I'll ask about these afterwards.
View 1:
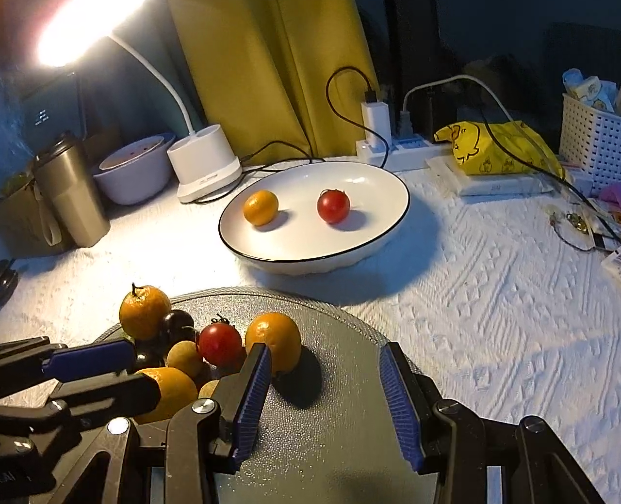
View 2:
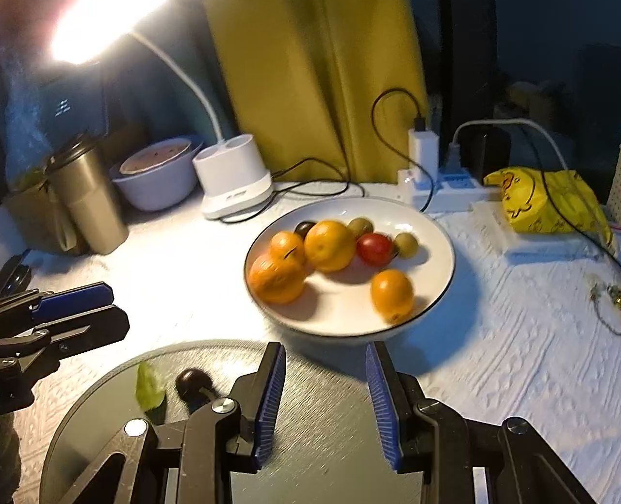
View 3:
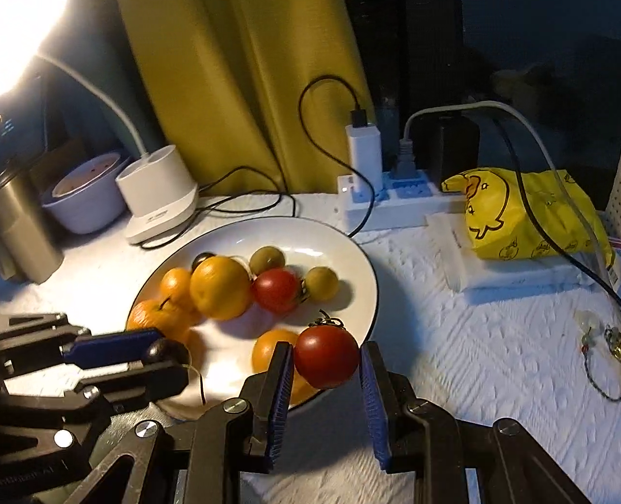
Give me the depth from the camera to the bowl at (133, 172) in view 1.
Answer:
I'd say 14.7 inches.
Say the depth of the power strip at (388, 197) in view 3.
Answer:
10.4 inches.
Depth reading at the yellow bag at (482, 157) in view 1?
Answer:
Its depth is about 10.2 inches.
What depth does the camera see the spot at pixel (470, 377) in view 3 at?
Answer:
It's roughly 5.8 inches from the lens.
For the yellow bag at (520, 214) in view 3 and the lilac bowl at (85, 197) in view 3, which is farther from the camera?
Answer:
I'd go with the lilac bowl.
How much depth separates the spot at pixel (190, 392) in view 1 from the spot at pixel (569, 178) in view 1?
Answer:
Roughly 4.0 inches farther from the camera.
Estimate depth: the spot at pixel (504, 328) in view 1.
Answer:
About 6.4 inches.
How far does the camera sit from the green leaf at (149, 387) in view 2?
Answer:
Roughly 7.6 inches from the viewpoint.
